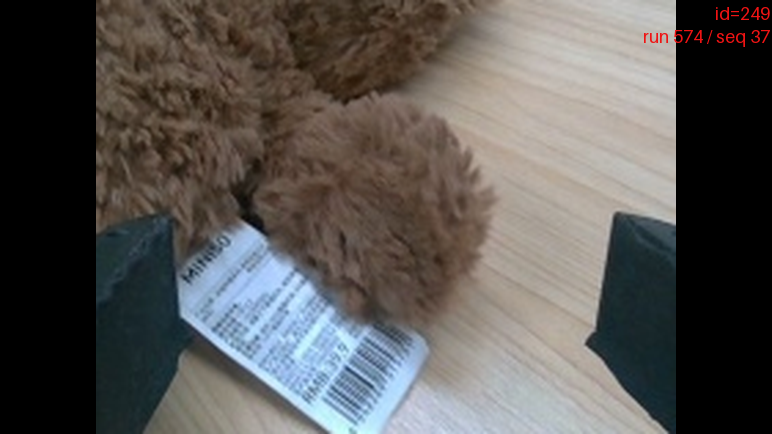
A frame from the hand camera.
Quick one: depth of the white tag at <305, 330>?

Approx. 16.5 centimeters

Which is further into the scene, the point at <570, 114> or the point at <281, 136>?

The point at <570, 114>

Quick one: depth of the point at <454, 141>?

Approx. 14.8 centimeters

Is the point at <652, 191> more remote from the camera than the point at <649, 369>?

Yes

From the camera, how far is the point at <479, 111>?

Approx. 22.9 centimeters

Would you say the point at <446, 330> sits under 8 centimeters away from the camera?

No

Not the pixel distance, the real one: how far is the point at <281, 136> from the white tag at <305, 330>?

Approx. 5.8 centimeters

